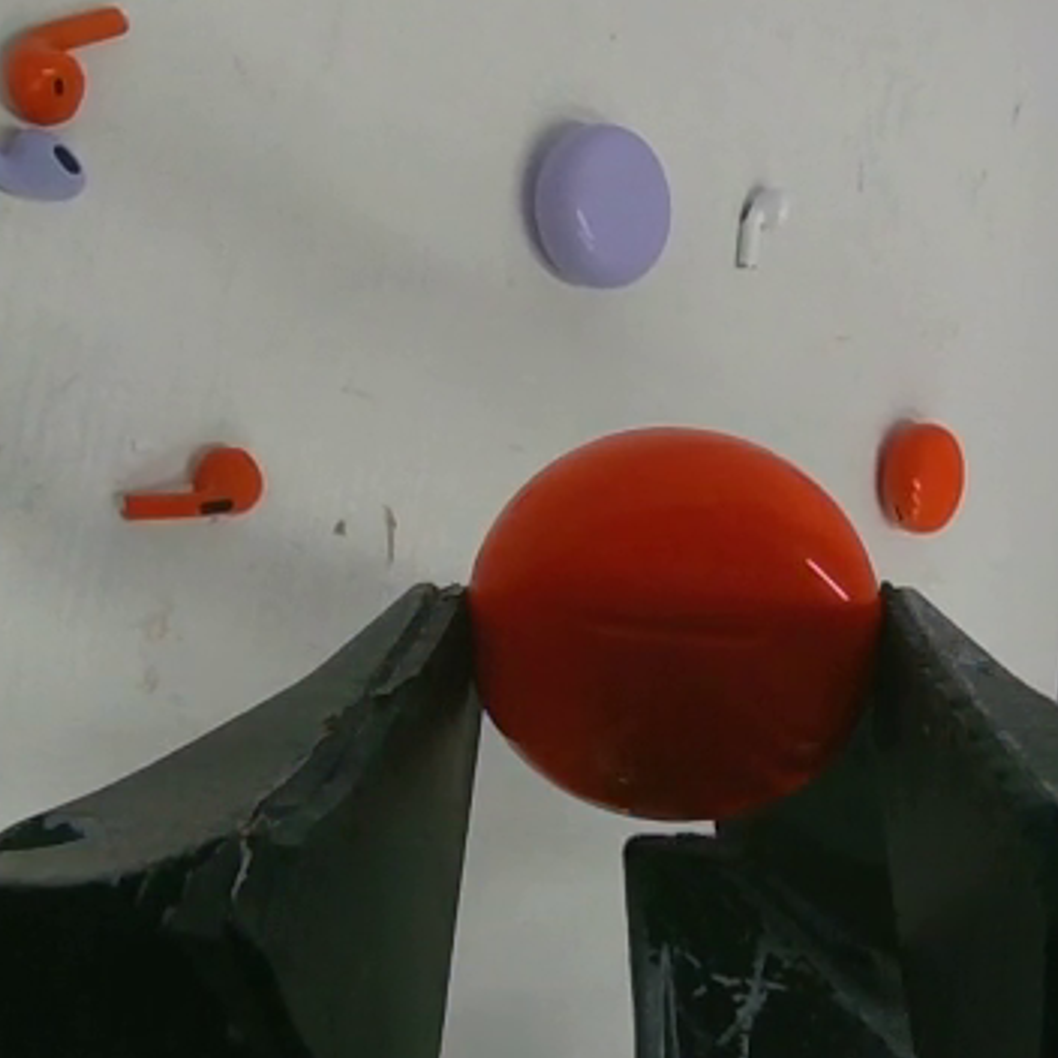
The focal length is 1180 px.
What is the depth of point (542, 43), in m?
0.353
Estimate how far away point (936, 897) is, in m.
0.111
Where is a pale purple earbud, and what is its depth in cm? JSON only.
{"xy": [31, 166], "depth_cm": 24.0}
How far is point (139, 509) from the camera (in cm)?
26.6
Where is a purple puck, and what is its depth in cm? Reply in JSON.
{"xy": [599, 205], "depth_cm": 35.1}
